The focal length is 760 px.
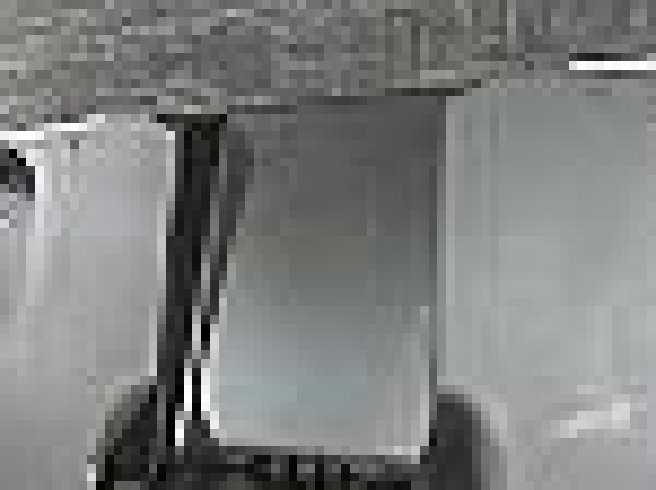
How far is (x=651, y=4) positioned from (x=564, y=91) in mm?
301

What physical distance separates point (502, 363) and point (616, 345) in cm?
6.1

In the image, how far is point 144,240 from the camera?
21.05 inches

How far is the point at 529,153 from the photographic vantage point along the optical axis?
1.397 feet

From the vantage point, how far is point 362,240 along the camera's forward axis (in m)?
0.50

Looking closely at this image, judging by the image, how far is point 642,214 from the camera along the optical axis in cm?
39.2

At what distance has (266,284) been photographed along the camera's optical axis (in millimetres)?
527

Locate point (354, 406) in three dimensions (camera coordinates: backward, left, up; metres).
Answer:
(-0.477, -0.017, -0.101)

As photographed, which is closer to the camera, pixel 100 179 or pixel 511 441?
pixel 511 441

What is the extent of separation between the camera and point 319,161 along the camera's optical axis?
0.53m

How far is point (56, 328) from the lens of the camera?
1.823ft

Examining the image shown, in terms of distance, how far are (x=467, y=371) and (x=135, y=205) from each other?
0.26 m

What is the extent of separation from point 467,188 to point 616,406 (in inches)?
5.70

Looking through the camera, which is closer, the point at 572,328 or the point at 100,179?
the point at 572,328

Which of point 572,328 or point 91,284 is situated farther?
point 91,284

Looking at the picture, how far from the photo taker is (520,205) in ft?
1.39

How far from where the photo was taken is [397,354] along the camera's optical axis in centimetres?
47.0

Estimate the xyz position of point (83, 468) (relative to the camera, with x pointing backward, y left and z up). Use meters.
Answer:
(-0.521, 0.161, -0.148)

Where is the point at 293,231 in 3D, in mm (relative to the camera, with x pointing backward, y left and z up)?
(-528, 23, 9)

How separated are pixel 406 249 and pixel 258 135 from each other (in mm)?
154

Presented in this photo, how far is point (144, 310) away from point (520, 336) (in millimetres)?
255
